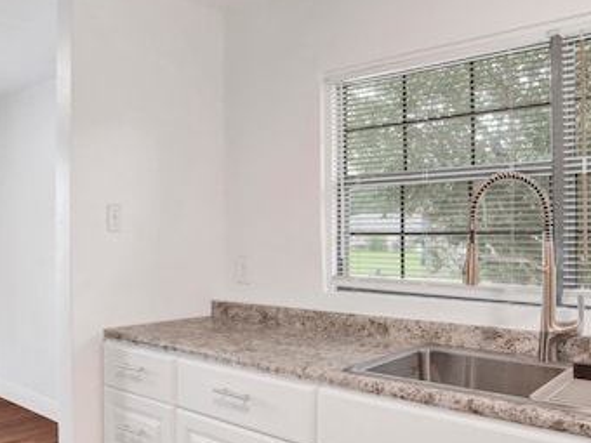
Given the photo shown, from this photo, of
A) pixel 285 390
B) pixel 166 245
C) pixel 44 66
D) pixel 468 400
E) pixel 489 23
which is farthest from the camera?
pixel 44 66

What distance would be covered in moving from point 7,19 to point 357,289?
215 centimetres

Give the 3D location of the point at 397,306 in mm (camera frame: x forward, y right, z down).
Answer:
(2296, 375, 320)

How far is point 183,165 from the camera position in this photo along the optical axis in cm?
272

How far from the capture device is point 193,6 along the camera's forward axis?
110 inches

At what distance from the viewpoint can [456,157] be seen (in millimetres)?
2264

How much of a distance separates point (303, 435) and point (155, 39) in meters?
1.78

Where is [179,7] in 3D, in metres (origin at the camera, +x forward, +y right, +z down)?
(2.73, -0.53, -0.97)

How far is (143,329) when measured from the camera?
2401 millimetres

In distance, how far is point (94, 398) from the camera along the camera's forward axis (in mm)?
2340

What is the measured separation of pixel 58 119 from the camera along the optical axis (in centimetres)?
237

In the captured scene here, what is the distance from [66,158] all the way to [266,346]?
107 cm

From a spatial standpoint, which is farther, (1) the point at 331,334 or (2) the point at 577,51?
(1) the point at 331,334

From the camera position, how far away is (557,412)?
136cm

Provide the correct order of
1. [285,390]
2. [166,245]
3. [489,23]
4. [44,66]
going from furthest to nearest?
[44,66] > [166,245] > [489,23] > [285,390]

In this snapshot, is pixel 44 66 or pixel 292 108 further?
pixel 44 66

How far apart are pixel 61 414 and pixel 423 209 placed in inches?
64.3

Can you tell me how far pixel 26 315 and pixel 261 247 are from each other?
7.68 feet

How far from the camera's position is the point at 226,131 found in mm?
2891

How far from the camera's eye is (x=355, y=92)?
253cm

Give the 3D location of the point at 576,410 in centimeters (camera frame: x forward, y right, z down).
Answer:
(137, 61, 42)

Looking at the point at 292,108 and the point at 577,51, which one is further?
the point at 292,108

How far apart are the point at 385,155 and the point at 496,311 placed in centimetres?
75
